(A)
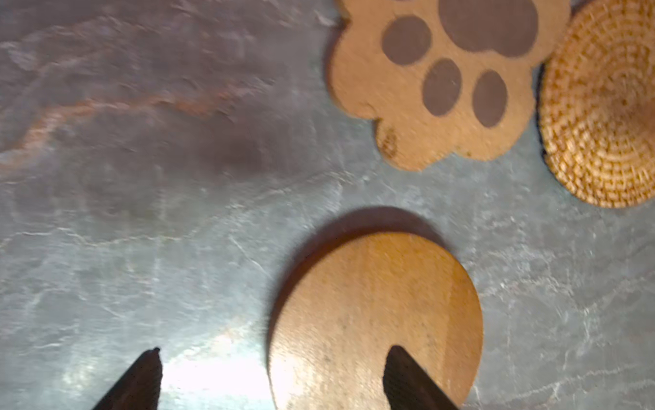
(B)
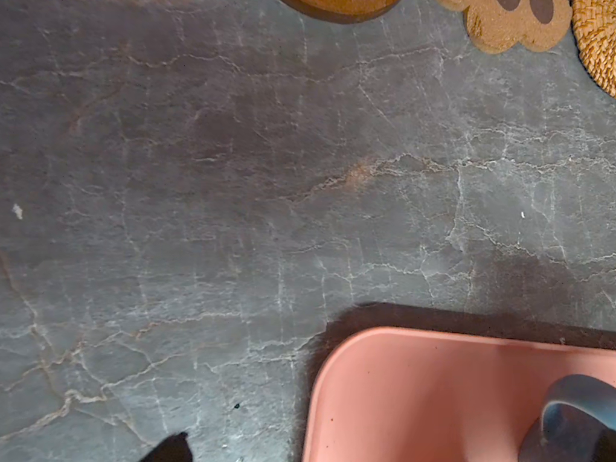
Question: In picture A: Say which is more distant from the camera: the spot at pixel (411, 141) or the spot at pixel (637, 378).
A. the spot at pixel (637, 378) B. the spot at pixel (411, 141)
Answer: A

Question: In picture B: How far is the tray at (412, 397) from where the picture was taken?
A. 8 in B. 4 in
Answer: A

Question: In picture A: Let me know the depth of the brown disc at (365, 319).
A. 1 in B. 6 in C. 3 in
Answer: B

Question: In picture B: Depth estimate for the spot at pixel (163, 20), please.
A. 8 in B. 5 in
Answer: A

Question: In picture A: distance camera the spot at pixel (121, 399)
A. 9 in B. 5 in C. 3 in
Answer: C

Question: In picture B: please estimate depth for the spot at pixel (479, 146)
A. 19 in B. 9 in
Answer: B

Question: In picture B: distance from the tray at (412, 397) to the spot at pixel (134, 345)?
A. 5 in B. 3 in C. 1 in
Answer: A

